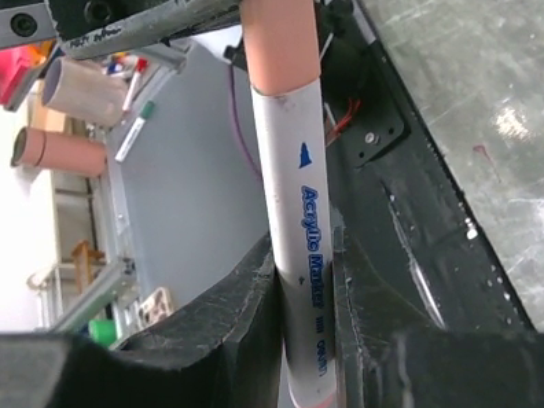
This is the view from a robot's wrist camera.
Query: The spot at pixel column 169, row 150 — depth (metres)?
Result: It's roughly 0.829 m from the lens.
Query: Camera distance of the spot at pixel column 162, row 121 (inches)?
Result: About 33.7 in from the camera.
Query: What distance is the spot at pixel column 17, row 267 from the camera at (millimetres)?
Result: Roughly 2459 mm from the viewpoint.
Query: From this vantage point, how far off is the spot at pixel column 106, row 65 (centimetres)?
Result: The spot at pixel column 106, row 65 sits about 102.3 cm away.
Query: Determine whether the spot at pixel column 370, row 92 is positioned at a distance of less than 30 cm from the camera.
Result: no
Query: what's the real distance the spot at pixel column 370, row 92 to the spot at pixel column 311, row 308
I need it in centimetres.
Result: It comes to 44.5 cm.
